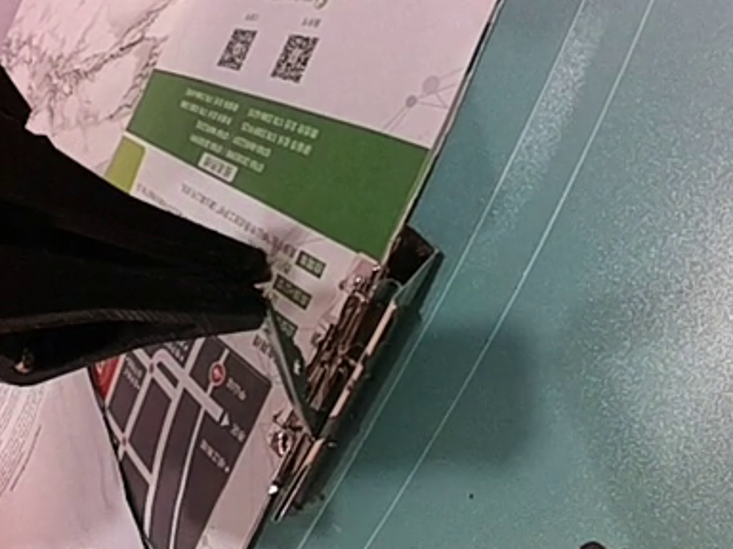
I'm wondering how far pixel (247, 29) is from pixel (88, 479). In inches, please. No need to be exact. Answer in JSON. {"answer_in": 9}
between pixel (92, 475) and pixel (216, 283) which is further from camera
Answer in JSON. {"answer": "pixel (92, 475)"}
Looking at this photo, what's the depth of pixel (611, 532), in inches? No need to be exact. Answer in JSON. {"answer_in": 5}
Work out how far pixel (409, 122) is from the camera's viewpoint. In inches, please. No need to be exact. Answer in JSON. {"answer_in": 8}
